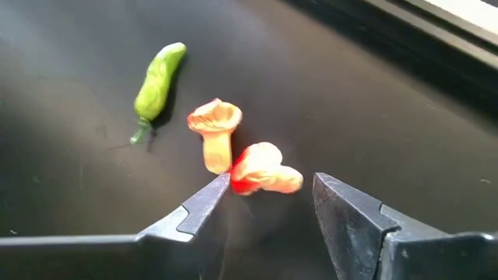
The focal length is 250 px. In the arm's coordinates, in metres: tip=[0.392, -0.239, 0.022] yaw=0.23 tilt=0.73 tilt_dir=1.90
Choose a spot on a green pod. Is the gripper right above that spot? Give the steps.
Green pod: at (158, 78)
Where the gripper would land: (278, 188)
Gap right in the picture ≈ -0.067 m
Gap up in the picture ≈ 0.064 m
Picture right, in the arm's axes = (cos(yaw), sin(yaw)) = (cos(0.23), sin(0.23)) = (0.974, 0.228)
Picture up, in the arm's axes = (-sin(yaw), cos(yaw)) = (-0.228, 0.974)
Move = gap right * picture right + gap up * picture up = -0.067 * (0.974, 0.228) + 0.064 * (-0.228, 0.974) = (-0.080, 0.047) m
Target = tip + move = (0.392, -0.239) + (-0.080, 0.047) = (0.312, -0.192) m
Length of the move = sqrt((-0.080)^2 + 0.047^2) = 0.093 m
Lined up (within 0.02 m)? 0.093 >= 0.02, so no
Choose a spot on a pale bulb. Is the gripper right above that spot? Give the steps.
Pale bulb: at (215, 129)
Where the gripper would land: (278, 188)
Gap right in the picture ≈ -0.030 m
Gap up in the picture ≈ 0.028 m
Picture right, in the arm's axes = (cos(yaw), sin(yaw)) = (cos(0.23), sin(0.23)) = (0.974, 0.228)
Picture up, in the arm's axes = (-sin(yaw), cos(yaw)) = (-0.228, 0.974)
Move = gap right * picture right + gap up * picture up = -0.030 * (0.974, 0.228) + 0.028 * (-0.228, 0.974) = (-0.036, 0.020) m
Target = tip + move = (0.392, -0.239) + (-0.036, 0.020) = (0.356, -0.219) m
Length of the move = sqrt((-0.036)^2 + 0.020^2) = 0.041 m
Lined up (within 0.02 m)? 0.041 >= 0.02, so no
